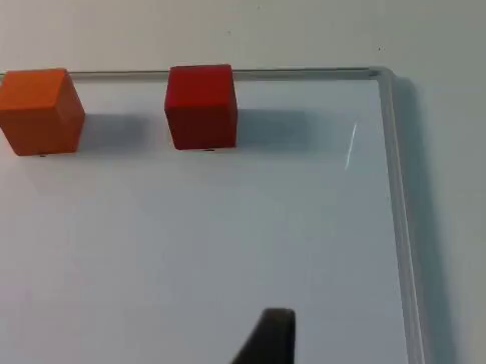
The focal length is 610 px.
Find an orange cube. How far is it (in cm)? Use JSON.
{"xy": [40, 111], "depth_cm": 47.4}
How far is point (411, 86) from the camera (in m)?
0.571
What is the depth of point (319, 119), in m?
0.540
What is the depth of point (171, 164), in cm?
50.8
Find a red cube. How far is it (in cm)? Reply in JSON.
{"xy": [201, 107], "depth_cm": 47.5}
